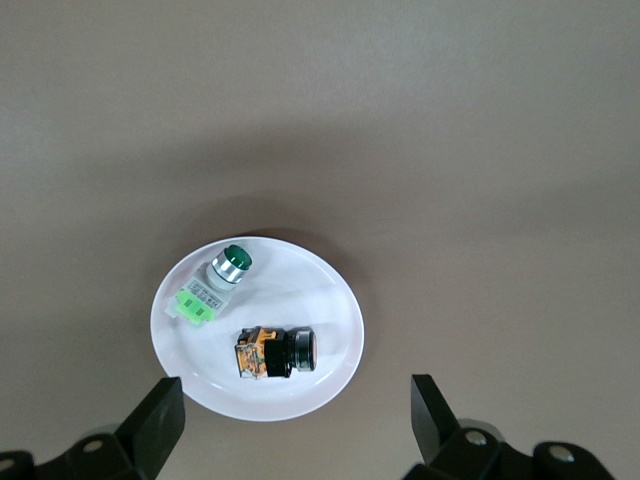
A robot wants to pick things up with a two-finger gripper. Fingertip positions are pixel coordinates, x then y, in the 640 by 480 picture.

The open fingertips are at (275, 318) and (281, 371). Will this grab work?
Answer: Yes

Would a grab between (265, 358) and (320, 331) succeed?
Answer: No

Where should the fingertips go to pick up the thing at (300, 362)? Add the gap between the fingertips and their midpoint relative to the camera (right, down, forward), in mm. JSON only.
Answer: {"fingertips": [[231, 355], [326, 334]], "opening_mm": 89, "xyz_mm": [-40, 93, 349]}

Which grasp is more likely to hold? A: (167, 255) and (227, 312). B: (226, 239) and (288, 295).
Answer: A

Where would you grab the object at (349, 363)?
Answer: [[145, 299], [226, 320]]

